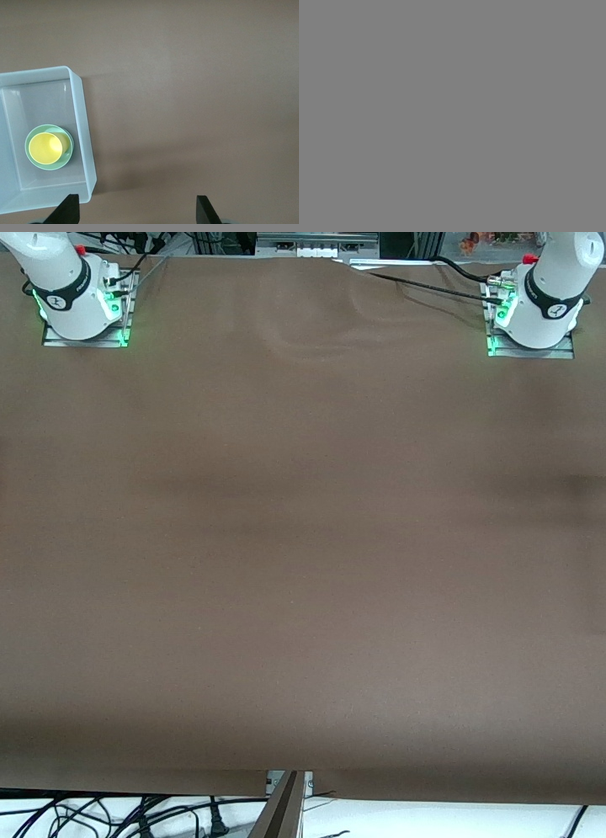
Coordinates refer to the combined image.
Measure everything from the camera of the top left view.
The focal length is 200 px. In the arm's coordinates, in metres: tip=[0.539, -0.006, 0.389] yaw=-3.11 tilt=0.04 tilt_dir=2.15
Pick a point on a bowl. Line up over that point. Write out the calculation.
Bowl: pixel (52, 166)
Spot straight below the gripper: (144, 128)
Error right in the image ≈ -0.241 m
Error up in the image ≈ -0.088 m
Image right, in the arm's axes = (cos(yaw), sin(yaw)) = (cos(-3.11), sin(-3.11)) = (-1.000, -0.032)
Image up, in the arm's axes = (-sin(yaw), cos(yaw)) = (0.032, -1.000)
Move = error right * image right + error up * image up = -0.241 * (-1.000, -0.032) + (-0.088) * (0.032, -1.000) = (0.238, 0.096) m
Target = tip + move = (0.539, -0.006) + (0.238, 0.096) = (0.777, 0.090) m
Distance to move = sqrt(0.238^2 + 0.096^2) = 0.257 m
Lined up already (within 0.02 m)? 0.257 >= 0.02, so no
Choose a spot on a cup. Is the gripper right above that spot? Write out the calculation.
Cup: pixel (45, 147)
Spot straight below the gripper: (144, 128)
Error right in the image ≈ -0.245 m
Error up in the image ≈ -0.034 m
Image right, in the arm's axes = (cos(yaw), sin(yaw)) = (cos(-3.11), sin(-3.11)) = (-1.000, -0.032)
Image up, in the arm's axes = (-sin(yaw), cos(yaw)) = (0.032, -1.000)
Move = error right * image right + error up * image up = -0.245 * (-1.000, -0.032) + (-0.034) * (0.032, -1.000) = (0.244, 0.042) m
Target = tip + move = (0.539, -0.006) + (0.244, 0.042) = (0.783, 0.036) m
Distance to move = sqrt(0.244^2 + 0.042^2) = 0.248 m
Lined up (within 0.02 m)? 0.248 >= 0.02, so no
